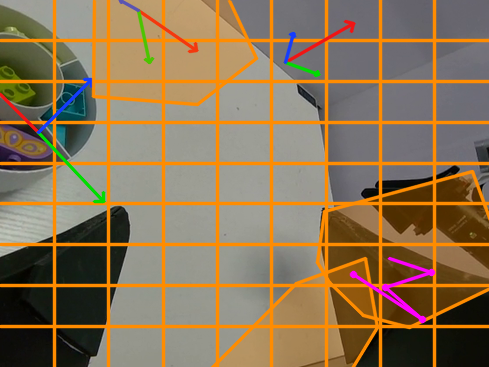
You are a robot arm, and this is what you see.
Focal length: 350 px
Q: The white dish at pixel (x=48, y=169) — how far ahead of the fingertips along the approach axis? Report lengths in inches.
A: 3.9
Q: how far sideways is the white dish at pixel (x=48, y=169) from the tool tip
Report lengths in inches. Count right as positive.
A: -5.8
